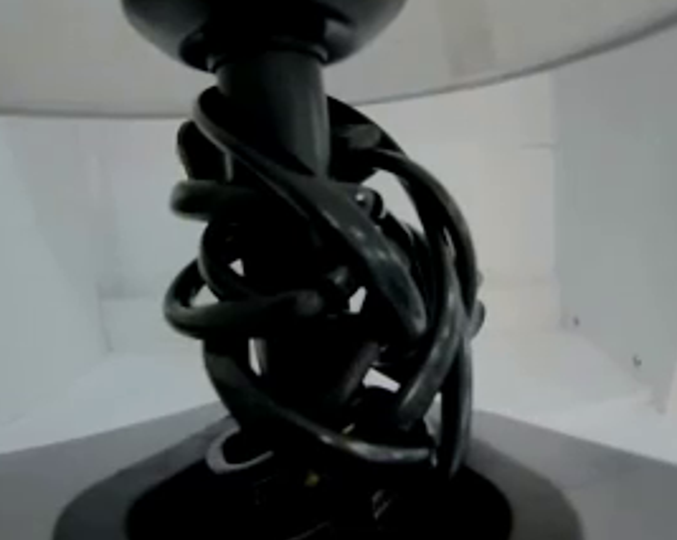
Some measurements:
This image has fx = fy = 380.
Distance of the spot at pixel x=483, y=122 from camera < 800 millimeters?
yes
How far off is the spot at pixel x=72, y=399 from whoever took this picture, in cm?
42.4 centimeters
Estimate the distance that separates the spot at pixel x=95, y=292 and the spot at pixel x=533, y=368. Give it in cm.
61.4 centimeters
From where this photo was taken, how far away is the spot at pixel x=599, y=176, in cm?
41.2 centimeters
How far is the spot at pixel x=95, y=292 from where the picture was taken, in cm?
52.7 centimeters
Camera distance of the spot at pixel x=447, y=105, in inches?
19.4 inches
